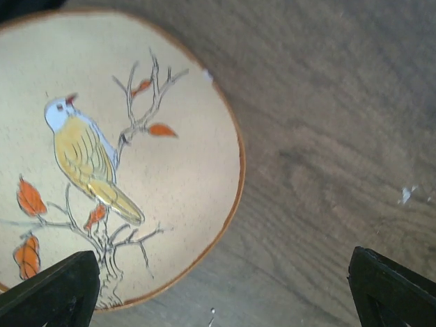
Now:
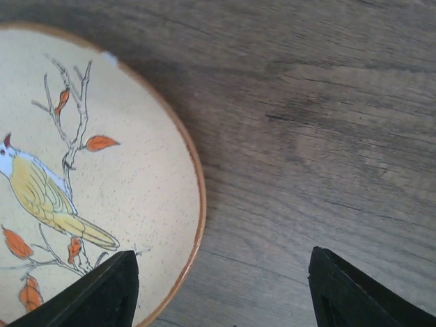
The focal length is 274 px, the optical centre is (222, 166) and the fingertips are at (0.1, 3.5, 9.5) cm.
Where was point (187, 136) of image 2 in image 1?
[243, 146]
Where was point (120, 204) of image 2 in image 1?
[159, 184]
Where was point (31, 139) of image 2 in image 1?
[97, 107]
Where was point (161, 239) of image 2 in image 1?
[187, 221]
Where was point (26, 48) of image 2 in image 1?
[136, 38]
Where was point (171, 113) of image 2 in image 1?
[237, 128]
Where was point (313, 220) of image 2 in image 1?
[288, 229]
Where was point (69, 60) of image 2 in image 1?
[167, 61]
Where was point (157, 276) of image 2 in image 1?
[177, 251]
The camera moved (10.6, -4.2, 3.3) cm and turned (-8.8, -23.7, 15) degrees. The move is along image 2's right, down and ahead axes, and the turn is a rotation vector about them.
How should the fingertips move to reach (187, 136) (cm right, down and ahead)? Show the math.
Match in image 1: (243, 146)
Lens distortion: small
Without the rotation = (243, 146) rotated by (8.8, 23.7, -15) degrees = (356, 75)
Parallax in x = 356 − 187 = 169 px
Pixels from centre = 356 − 222 = 134 px
Depth = (focal length × move right − pixels from centre × move ahead) ÷ parallax = (274 × 10.6 − 134 × 3.3) ÷ 169 = (2904.4 − 442.2) ÷ 169 = 2462.2 ÷ 169 = 14.6 cm
Right of the camera = (x − centre x) × depth ÷ focal length = (187 − 222) × 14.6 ÷ 274 = -1.9 cm
Down from the camera = (y − centre y) × depth ÷ focal length = (136 − 166) × 14.6 ÷ 274 = -1.6 cm
From the fingertips = (right, down, depth) − fingertips = (-1.9, -1.6, 14.6) − (0.1, 3.5, 9.5) = (-2.0, -5.1, 5.1) cm
Is that point where the fingertips would close? no
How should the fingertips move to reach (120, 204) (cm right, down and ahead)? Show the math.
Match in image 1: (159, 184)
Lens distortion: small
Without the rotation = (159, 184) rotated by (8.8, 23.7, -15) degrees = (274, 142)
Parallax in x = 274 − 120 = 154 px
Pixels from centre = 274 − 222 = 52 px
Depth = (focal length × move right − pixels from centre × move ahead) ÷ parallax = (274 × 10.6 − 52 × 3.3) ÷ 154 = (2904.4 − 171.6) ÷ 154 = 2732.8 ÷ 154 = 17.7 cm
Right of the camera = (x − centre x) × depth ÷ focal length = (120 − 222) × 17.7 ÷ 274 = -6.6 cm
Down from the camera = (y − centre y) × depth ÷ focal length = (204 − 166) × 17.7 ÷ 274 = 2.5 cm
From the fingertips = (right, down, depth) − fingertips = (-6.6, 2.5, 17.7) − (0.1, 3.5, 9.5) = (-6.7, -1.0, 8.2) cm
Is that point where the fingertips would close? no
